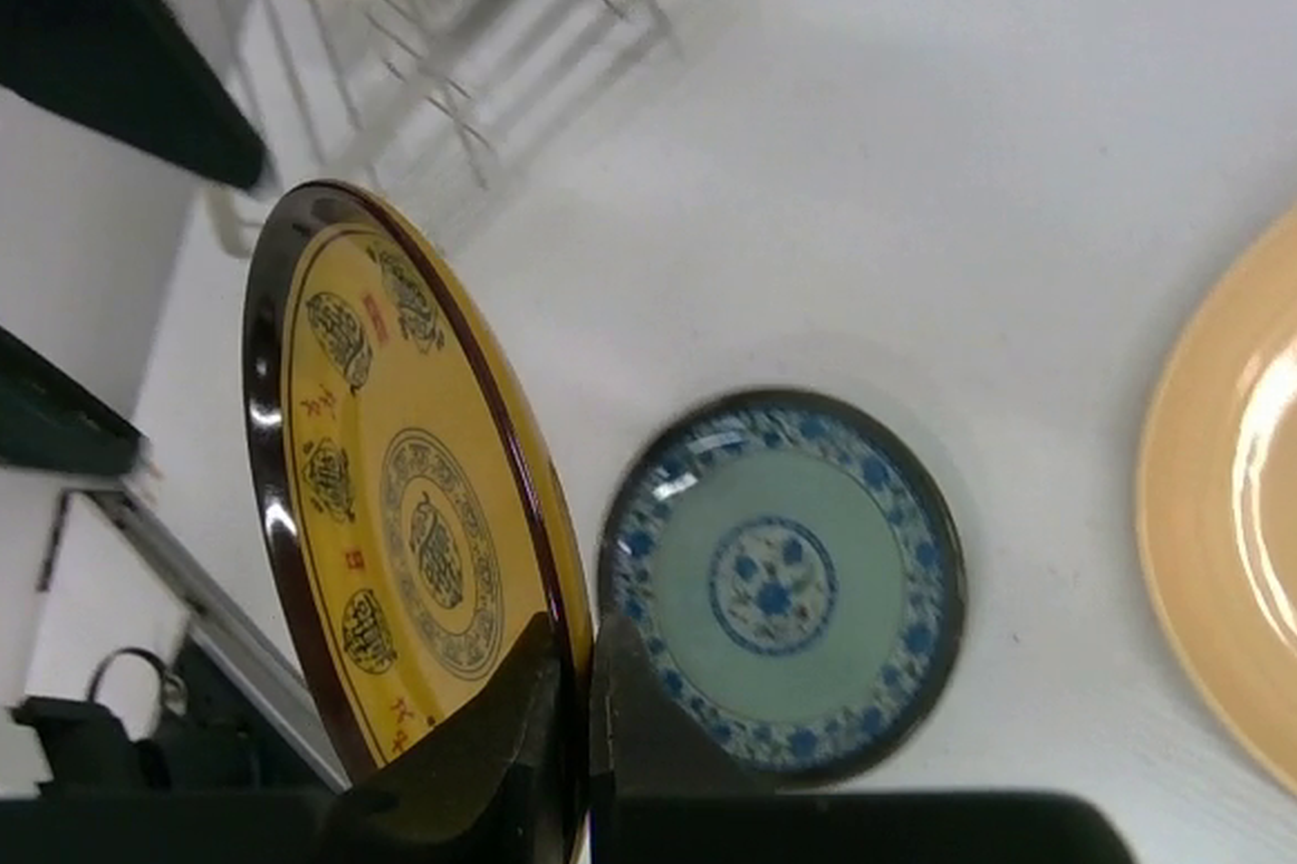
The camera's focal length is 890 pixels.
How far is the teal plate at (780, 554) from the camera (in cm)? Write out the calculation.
Real span ≈ 14.4 cm
Edges: (657, 440), (927, 710)
Span in pixels = sqrt((927 - 657)^2 + (710 - 440)^2) = 382 px
Distance = focal length * real span / span in pixels = 890 * 14.4 / 382 = 33.5 cm
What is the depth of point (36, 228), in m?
0.608
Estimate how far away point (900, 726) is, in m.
0.300
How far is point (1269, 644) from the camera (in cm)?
24.0
